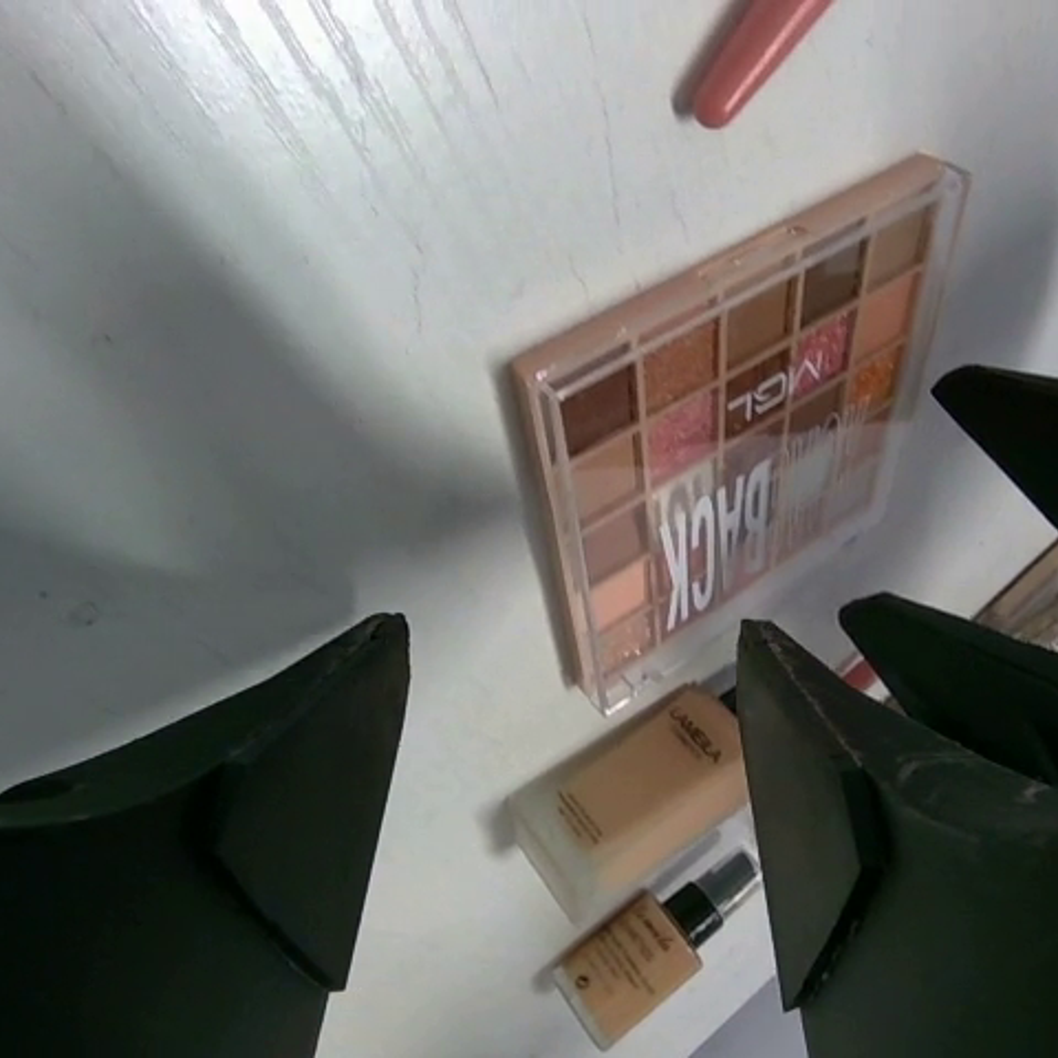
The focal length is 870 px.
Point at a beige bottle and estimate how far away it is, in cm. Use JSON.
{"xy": [644, 794], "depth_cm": 23.8}
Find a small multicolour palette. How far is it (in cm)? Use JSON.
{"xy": [717, 419], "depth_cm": 17.7}
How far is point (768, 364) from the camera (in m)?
0.176
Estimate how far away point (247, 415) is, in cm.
11.9
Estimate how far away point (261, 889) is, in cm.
8.6
